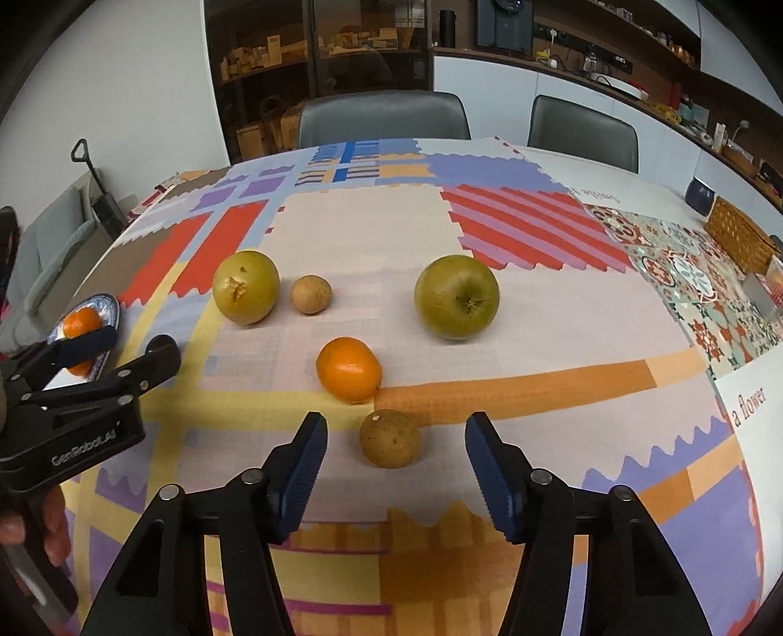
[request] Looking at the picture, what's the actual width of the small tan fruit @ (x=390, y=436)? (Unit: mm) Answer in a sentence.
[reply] The estimated width of the small tan fruit @ (x=390, y=436) is 26 millimeters.
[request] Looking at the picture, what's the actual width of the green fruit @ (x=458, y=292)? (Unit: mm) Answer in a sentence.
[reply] The estimated width of the green fruit @ (x=458, y=292) is 47 millimeters.
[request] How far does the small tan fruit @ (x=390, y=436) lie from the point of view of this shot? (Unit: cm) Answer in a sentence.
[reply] Seen from the camera, the small tan fruit @ (x=390, y=436) lies at a depth of 11.9 centimeters.
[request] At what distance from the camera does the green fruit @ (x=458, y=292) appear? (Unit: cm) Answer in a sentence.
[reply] The green fruit @ (x=458, y=292) appears at a camera distance of 15.2 centimeters.
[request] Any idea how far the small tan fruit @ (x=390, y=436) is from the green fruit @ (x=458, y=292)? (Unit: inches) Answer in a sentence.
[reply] The distance from the small tan fruit @ (x=390, y=436) to the green fruit @ (x=458, y=292) is 3.1 inches.
